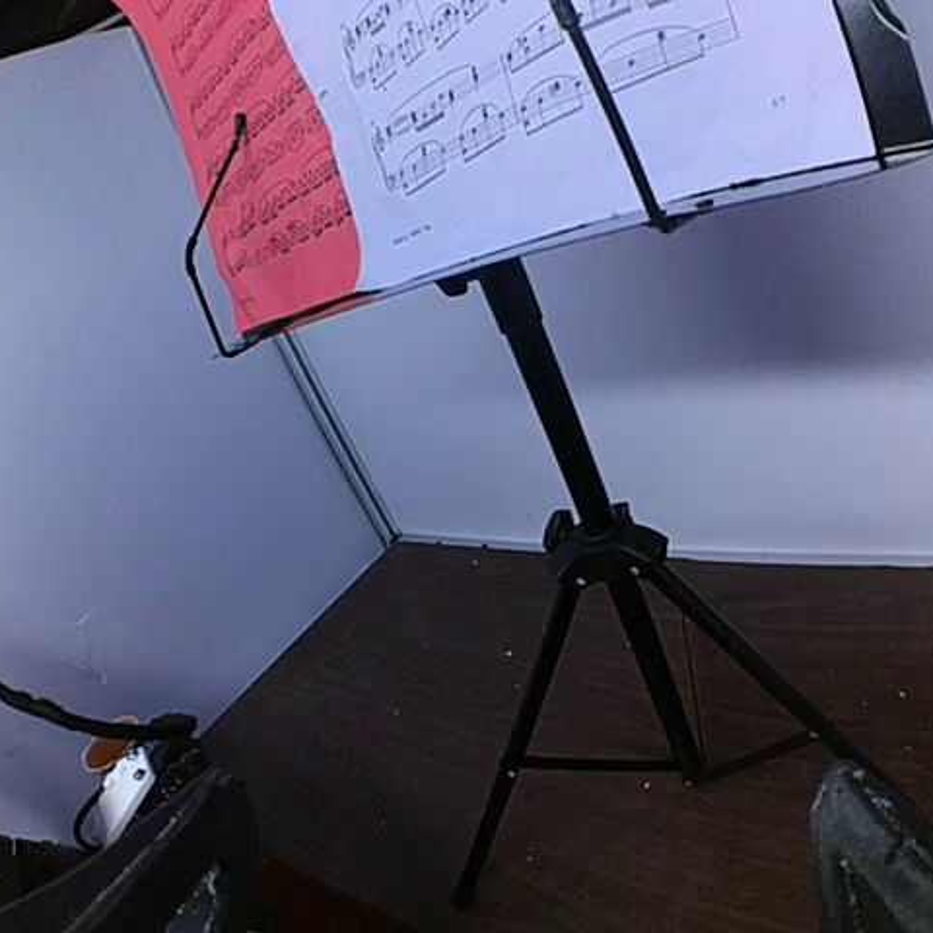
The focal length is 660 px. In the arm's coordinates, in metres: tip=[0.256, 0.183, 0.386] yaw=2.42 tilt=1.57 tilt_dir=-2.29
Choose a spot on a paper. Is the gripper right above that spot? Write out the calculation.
Paper: at (284, 234)
Where the gripper would land: below the picture
Error right in the picture ~ -0.094 m
Error up in the picture ~ 0.277 m
Picture right, in the arm's axes = (cos(yaw), sin(yaw)) = (cos(2.42), sin(2.42)) = (-0.751, 0.661)
Picture up, in the arm's axes = (-sin(yaw), cos(yaw)) = (-0.661, -0.751)
Move = error right * picture right + error up * picture up = -0.094 * (-0.751, 0.661) + 0.277 * (-0.661, -0.751) = (-0.113, -0.270) m
New position = tip + move = (0.256, 0.183) + (-0.113, -0.270) = (0.143, -0.087) m
Distance to move = sqrt((-0.113)**2 + (-0.270)**2) = 0.293 m
Lined up (within 0.02 m)? 0.293 >= 0.02, so no
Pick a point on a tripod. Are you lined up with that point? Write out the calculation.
Tripod: at (609, 549)
Where the gripper would land: below the picture
Error right in the picture ~ 0.007 m
Error up in the picture ~ 0.240 m
Picture right, in the arm's axes = (cos(yaw), sin(yaw)) = (cos(2.42), sin(2.42)) = (-0.751, 0.661)
Picture up, in the arm's axes = (-sin(yaw), cos(yaw)) = (-0.661, -0.751)
Move = error right * picture right + error up * picture up = 0.007 * (-0.751, 0.661) + 0.240 * (-0.661, -0.751) = (-0.164, -0.176) m
New position = tip + move = (0.256, 0.183) + (-0.164, -0.176) = (0.092, 0.007) m
Distance to move = sqrt((-0.164)**2 + (-0.176)**2) = 0.241 m
Lined up (within 0.02 m)? 0.241 >= 0.02, so no
